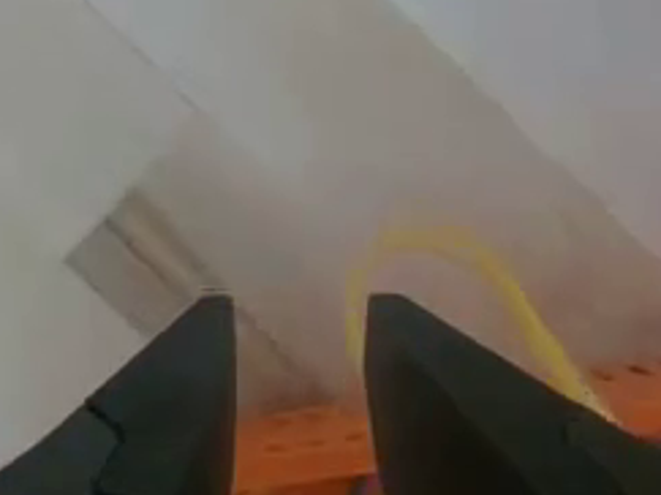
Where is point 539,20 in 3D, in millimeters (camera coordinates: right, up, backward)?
(42, 46, -183)

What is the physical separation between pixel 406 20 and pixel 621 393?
82mm

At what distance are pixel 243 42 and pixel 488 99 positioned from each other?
5.2 centimetres

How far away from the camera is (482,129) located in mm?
186

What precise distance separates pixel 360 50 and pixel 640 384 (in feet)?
0.27

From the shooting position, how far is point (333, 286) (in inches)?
7.46

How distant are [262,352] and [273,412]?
0.043 ft

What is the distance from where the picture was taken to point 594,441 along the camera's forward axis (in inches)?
2.88

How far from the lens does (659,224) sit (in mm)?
191

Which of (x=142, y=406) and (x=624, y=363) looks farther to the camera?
(x=624, y=363)

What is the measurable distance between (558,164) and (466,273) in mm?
29

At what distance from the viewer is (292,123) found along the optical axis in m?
0.18

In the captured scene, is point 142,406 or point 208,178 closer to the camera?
point 142,406

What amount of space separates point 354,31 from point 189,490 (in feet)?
0.43

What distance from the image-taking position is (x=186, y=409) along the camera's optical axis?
0.07 meters

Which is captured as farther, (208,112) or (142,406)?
(208,112)

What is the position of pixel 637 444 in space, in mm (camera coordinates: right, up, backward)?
(23, -15, -74)

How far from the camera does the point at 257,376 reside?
19.2 cm

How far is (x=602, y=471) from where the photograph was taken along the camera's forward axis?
0.224 feet

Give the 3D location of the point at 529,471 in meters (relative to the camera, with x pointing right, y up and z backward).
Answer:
(0.014, -0.016, -0.068)

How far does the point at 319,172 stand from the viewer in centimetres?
18.6
